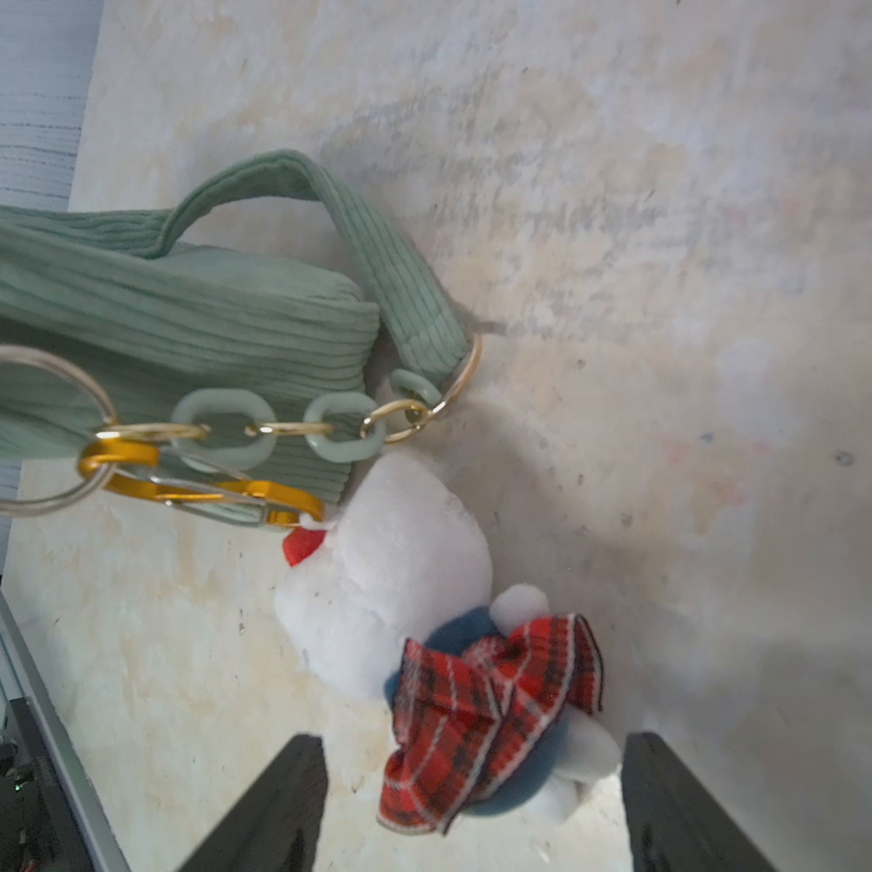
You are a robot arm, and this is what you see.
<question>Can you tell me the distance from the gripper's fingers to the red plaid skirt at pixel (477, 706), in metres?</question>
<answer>0.012 m.</answer>
